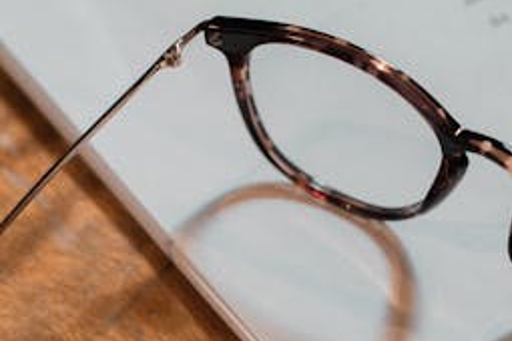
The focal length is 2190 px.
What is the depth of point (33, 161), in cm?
48.9
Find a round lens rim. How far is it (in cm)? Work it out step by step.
Position in the image: (364, 63)
Edge pixels: (209, 29), (454, 185)
Apparent span = sqrt((454 - 209)**2 + (185 - 29)**2) = 290 px
True span ~ 6.2 cm
Depth = focal length * true span / apparent span = 2190 * 6.2 / 290 = 46.8 cm
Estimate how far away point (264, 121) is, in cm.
48.6
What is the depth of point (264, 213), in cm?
47.6
